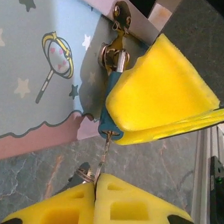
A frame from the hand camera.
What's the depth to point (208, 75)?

Looks like 9.3 cm.

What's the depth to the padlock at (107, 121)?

Looks like 10.1 cm.

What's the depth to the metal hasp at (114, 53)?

Looks like 11.1 cm.

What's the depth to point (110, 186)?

Looks like 8.1 cm.

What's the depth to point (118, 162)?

Looks like 30.0 cm.

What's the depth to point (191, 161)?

Looks like 46.7 cm.

